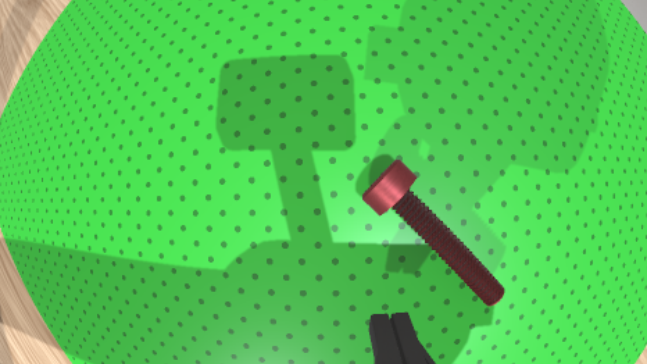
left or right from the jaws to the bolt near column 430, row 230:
right
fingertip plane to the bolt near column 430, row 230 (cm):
1.2
